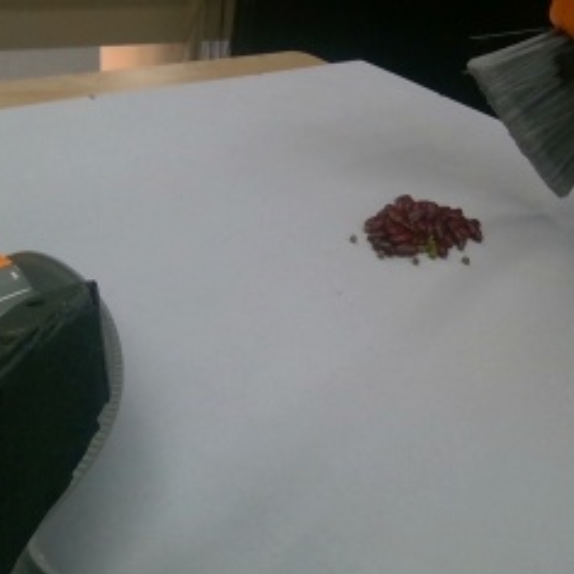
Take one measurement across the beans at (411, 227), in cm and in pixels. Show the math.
Physical size ~ 8.5 cm
Endpoints: (366, 222), (482, 237)
Apparent size = sqrt((482 - 366)**2 + (237 - 222)**2) = 117 px
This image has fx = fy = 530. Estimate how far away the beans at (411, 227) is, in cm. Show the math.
Depth = focal length * physical size / apparent size = 530 * 8.5 / 117 = 38.5 cm
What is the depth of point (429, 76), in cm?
106.9
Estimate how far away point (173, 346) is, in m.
0.235
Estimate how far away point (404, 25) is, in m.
1.089
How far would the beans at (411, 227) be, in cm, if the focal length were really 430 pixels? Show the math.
Depth = focal length * physical size / apparent size = 430 * 8.5 / 117 = 31.2 cm
